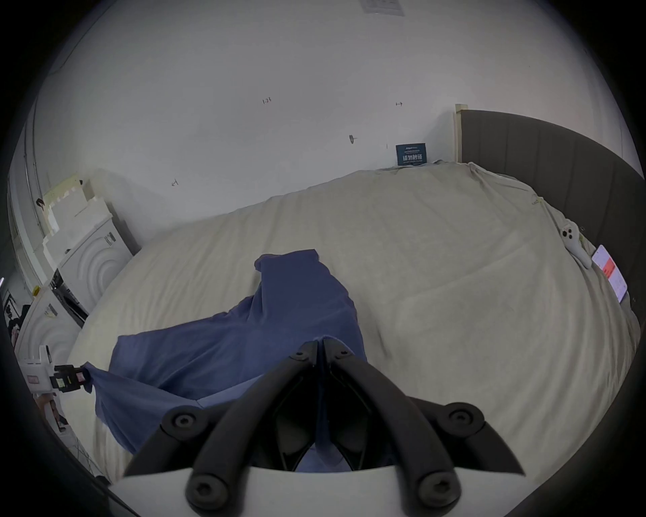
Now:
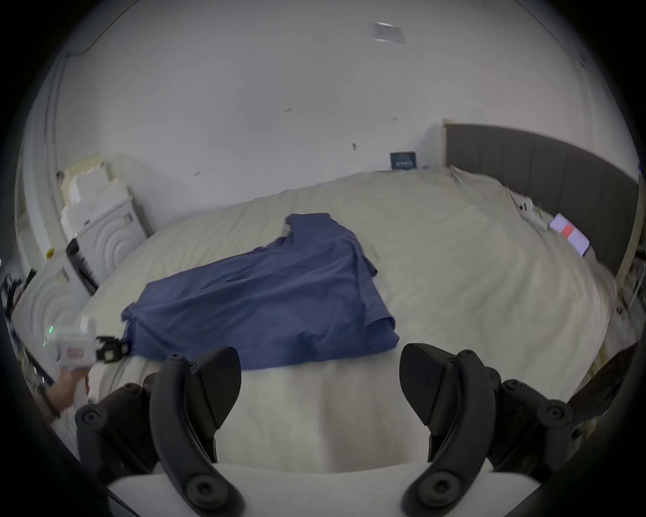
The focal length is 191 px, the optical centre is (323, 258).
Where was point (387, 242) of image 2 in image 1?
[402, 315]
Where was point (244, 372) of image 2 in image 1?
hidden
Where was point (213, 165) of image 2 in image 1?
[188, 173]
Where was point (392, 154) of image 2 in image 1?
[398, 147]
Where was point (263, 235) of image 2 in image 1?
[230, 284]
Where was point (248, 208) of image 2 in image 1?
[225, 227]
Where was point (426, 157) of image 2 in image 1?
[439, 150]
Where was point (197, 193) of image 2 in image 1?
[176, 205]
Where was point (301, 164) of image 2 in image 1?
[289, 164]
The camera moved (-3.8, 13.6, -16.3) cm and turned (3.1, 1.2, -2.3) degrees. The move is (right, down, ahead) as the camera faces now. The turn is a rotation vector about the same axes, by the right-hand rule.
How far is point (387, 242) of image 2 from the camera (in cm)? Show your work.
In image 1: (402, 315)
Lens distortion: too large to triangulate
Depth ≈ 41.1 cm
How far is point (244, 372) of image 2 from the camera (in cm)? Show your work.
In image 1: hidden, so can't triangulate
Depth ≈ 22.0 cm
